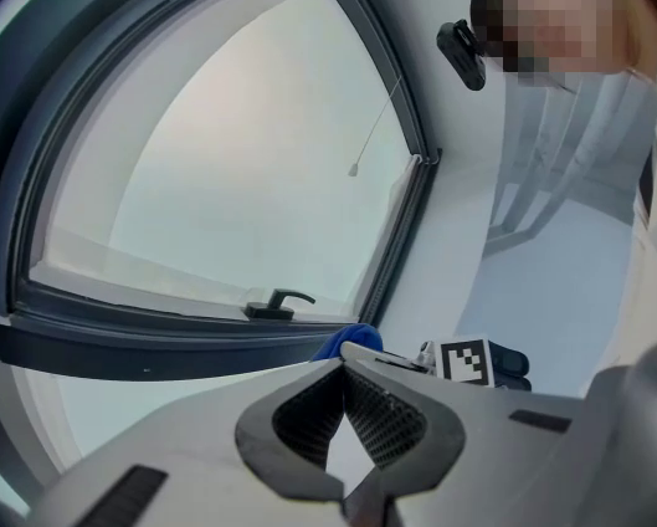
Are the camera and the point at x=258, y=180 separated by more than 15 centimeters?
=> yes
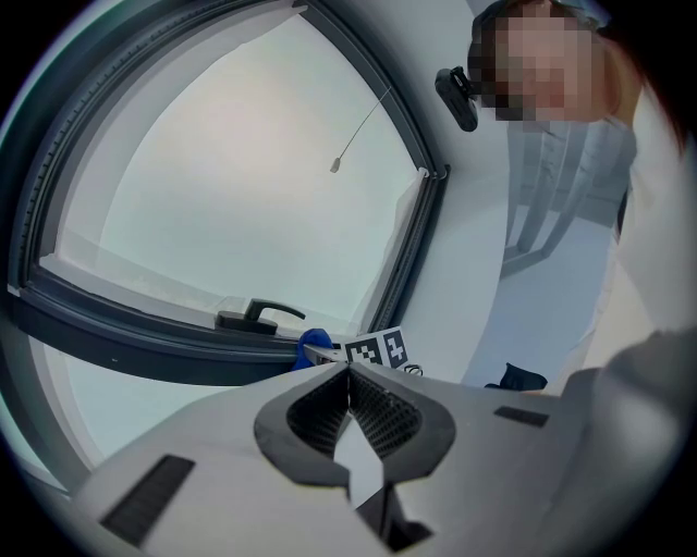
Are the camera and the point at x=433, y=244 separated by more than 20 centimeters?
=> yes
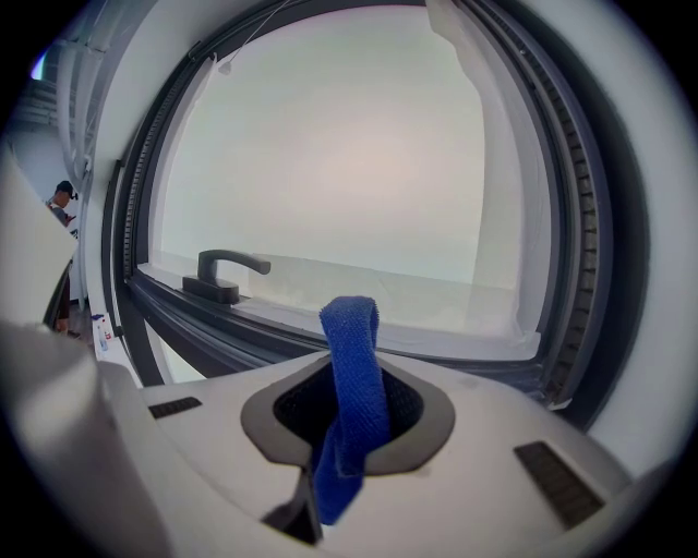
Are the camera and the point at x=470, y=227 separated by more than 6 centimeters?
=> yes
